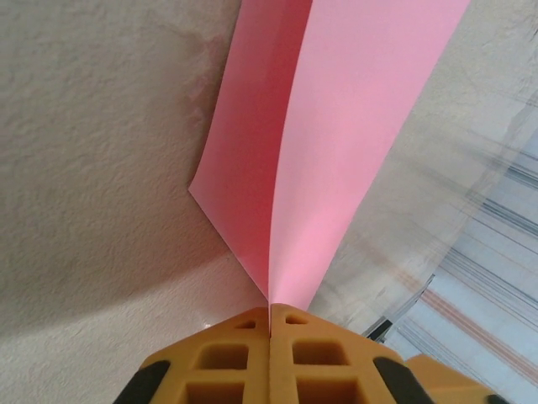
(1) Could you tell me the side and height adjustment to line the gripper up with the pink paper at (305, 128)?
Solution: 10 millimetres to the right and 50 millimetres up
(2) How far forward along the gripper's axis does the pink paper sit relative to the gripper's fingertips?
Solution: 22 millimetres
